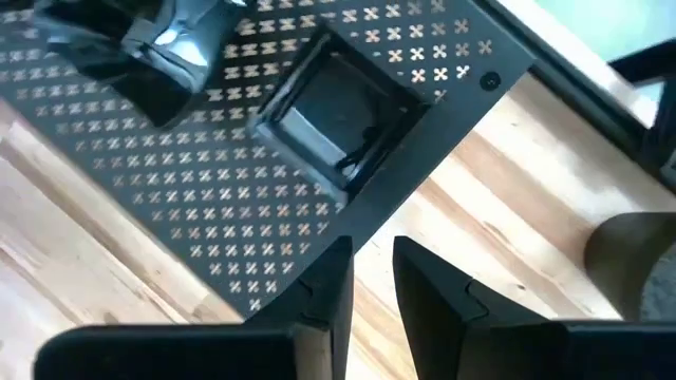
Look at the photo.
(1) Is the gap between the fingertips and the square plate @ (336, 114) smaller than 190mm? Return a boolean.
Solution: True
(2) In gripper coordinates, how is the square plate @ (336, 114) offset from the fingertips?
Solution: Left: 15mm, up: 31mm and forward: 77mm
